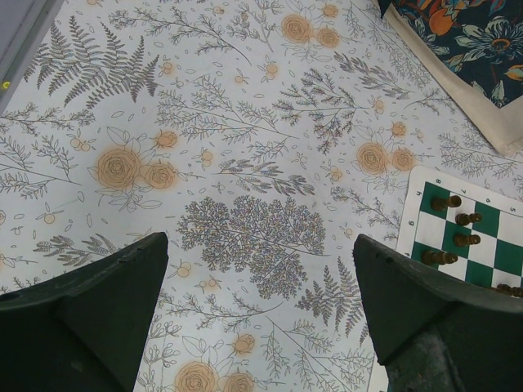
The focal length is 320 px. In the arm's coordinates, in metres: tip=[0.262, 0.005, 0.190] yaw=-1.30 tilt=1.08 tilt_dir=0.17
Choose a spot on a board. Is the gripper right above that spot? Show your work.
Board: pixel (491, 263)
Going straight down, the gripper lands at: (224, 253)
Gap right in the image ≈ 0.321 m
Gap up in the image ≈ -0.006 m
Image right, in the arm's axes = (cos(yaw), sin(yaw)) = (cos(-1.30), sin(-1.30)) = (0.267, -0.964)
Image up, in the arm's axes = (-sin(yaw), cos(yaw)) = (0.964, 0.267)
Move = gap right × image right + gap up × image up = 0.321 × (0.267, -0.964) + (-0.006) × (0.964, 0.267) = (0.080, -0.311) m
Target = tip + move = (0.262, 0.005) + (0.080, -0.311) = (0.342, -0.306) m
Length of the move = √(0.080² + (-0.311)²) = 0.321 m
Lined up (within 0.02 m)? 0.321 ≥ 0.02, so no
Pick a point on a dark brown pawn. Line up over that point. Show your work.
Dark brown pawn: pixel (438, 204)
Going straight down, the gripper lands at: (224, 253)
Gap right in the image ≈ 0.250 m
Gap up in the image ≈ 0.062 m
Image right, in the arm's axes = (cos(yaw), sin(yaw)) = (cos(-1.30), sin(-1.30)) = (0.267, -0.964)
Image up, in the arm's axes = (-sin(yaw), cos(yaw)) = (0.964, 0.267)
Move = gap right × image right + gap up × image up = 0.250 × (0.267, -0.964) + 0.062 × (0.964, 0.267) = (0.127, -0.224) m
Target = tip + move = (0.262, 0.005) + (0.127, -0.224) = (0.389, -0.219) m
Length of the move = √(0.127² + (-0.224)²) = 0.257 m
Lined up before moving (within 0.02 m)? 0.257 ≥ 0.02, so no
